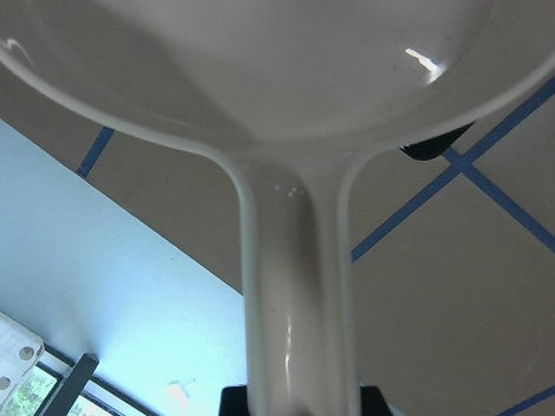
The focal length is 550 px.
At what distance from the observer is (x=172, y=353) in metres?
1.688

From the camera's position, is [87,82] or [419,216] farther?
[419,216]

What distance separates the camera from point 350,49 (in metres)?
0.227

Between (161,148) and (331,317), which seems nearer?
(331,317)

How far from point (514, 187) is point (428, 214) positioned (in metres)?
0.067

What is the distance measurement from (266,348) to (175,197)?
0.361 meters

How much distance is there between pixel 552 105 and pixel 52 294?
1.576m

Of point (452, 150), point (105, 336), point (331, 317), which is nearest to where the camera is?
point (331, 317)

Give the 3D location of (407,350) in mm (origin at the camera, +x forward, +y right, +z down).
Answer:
(527, 125, 137)

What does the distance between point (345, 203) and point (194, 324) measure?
59.17 inches

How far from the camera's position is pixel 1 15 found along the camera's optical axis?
0.192m

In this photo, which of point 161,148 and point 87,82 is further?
point 161,148

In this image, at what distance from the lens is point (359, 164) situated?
16.2 cm

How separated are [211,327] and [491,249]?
4.044ft

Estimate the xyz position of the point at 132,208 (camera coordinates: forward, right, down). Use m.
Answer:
(0.506, -0.135, 0.001)

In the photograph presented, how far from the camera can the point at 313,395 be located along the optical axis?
0.138m

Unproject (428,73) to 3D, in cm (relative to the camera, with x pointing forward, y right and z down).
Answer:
(22.7, 6.1, -5.4)

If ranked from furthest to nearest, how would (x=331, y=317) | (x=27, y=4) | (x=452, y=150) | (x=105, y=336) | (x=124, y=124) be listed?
1. (x=105, y=336)
2. (x=452, y=150)
3. (x=27, y=4)
4. (x=124, y=124)
5. (x=331, y=317)

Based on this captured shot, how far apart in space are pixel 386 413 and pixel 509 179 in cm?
33.0

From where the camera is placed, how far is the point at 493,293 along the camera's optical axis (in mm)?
477

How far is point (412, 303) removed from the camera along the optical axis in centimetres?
49.8

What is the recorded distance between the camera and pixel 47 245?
1.549 m

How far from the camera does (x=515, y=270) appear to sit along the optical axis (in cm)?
46.1
